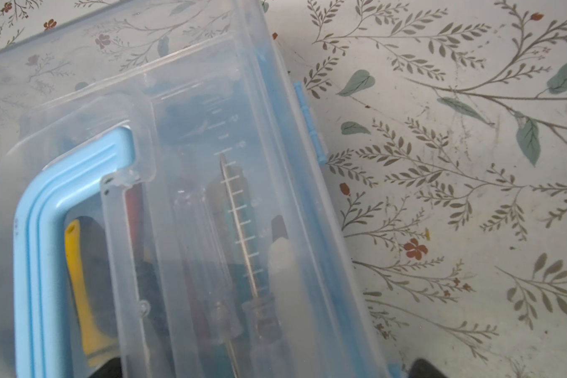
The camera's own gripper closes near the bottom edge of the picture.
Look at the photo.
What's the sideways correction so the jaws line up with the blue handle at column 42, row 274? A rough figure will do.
0.09 meters to the left
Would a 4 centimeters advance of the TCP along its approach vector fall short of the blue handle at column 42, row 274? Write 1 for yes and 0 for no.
0
